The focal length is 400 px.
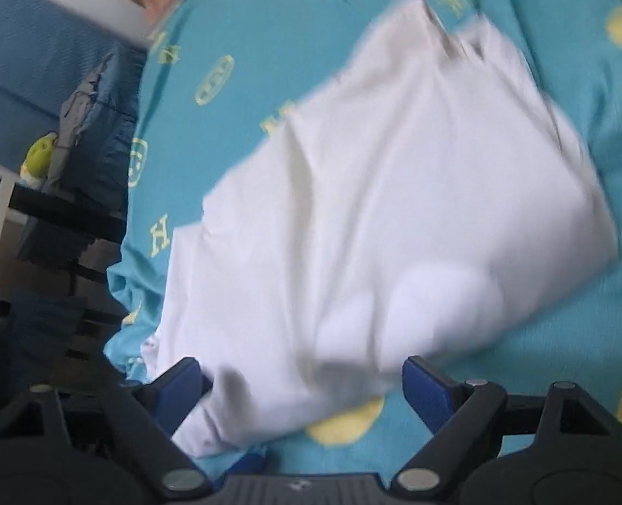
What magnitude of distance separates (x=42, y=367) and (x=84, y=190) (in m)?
0.56

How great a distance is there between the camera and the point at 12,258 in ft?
4.13

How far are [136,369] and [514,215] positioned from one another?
1.287ft

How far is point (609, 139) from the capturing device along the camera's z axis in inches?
6.31

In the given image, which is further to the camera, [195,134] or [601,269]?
[195,134]

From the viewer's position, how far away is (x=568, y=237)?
145 millimetres

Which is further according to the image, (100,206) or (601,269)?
(100,206)

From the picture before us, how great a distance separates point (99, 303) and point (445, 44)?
160.5cm

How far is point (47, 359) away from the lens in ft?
3.40

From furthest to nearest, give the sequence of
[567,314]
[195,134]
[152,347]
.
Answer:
[195,134], [152,347], [567,314]

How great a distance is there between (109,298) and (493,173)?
5.133 ft

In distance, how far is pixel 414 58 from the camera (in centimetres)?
21.2

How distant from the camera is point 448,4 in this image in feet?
0.90

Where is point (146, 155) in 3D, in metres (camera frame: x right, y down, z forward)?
(-0.248, -0.149, 0.563)

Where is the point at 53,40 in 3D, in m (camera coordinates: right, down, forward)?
(-0.848, -0.718, 0.995)

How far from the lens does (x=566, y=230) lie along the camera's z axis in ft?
0.47

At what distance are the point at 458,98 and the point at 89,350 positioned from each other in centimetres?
173.0

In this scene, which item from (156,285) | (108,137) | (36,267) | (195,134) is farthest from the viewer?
(36,267)

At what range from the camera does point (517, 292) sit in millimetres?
162

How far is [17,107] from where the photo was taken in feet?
3.53

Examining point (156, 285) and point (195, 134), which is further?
point (195, 134)

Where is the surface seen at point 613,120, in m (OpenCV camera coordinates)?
(0.155, -0.069, 0.154)

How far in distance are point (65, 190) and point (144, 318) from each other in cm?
86.5
